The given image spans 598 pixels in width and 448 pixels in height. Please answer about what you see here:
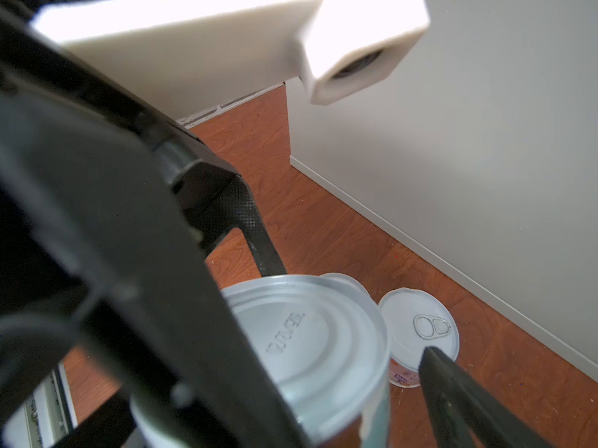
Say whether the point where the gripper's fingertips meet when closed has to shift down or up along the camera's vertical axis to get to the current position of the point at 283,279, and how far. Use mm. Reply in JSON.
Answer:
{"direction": "up", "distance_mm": 27}

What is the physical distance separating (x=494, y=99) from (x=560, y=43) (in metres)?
0.045

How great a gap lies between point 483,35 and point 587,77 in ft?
0.226

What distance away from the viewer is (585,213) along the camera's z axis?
19.6 centimetres

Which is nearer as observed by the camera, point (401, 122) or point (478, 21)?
point (478, 21)

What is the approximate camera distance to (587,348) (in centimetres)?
25.0

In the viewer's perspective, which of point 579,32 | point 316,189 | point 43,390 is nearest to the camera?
point 579,32

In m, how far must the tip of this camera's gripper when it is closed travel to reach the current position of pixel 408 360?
0.175

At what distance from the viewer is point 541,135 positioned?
19.0 centimetres

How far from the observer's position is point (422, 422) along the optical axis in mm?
247

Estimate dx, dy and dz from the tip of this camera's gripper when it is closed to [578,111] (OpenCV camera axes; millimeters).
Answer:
(191, -120, 75)

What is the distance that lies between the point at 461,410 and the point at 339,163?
341 millimetres

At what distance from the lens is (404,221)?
34.5 cm

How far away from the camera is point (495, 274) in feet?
0.928

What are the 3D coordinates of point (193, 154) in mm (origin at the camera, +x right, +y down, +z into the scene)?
(-29, -18, 69)

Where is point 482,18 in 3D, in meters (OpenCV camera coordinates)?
(0.134, -0.140, 0.181)

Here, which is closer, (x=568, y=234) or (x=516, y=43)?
(x=516, y=43)

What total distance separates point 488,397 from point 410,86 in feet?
0.825

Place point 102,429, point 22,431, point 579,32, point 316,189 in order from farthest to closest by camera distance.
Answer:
point 316,189 → point 22,431 → point 579,32 → point 102,429

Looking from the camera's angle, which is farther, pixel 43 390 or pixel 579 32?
pixel 43 390

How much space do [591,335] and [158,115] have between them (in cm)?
38.0

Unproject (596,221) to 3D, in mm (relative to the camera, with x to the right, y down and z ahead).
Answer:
(228, -2, 194)

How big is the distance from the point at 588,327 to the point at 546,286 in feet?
0.150

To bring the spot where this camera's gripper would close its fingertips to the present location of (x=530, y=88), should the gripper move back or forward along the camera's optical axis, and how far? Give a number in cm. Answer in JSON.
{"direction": "forward", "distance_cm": 8.6}

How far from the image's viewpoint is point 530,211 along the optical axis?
0.223 m

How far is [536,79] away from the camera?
17.6 cm

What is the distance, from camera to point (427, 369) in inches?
3.63
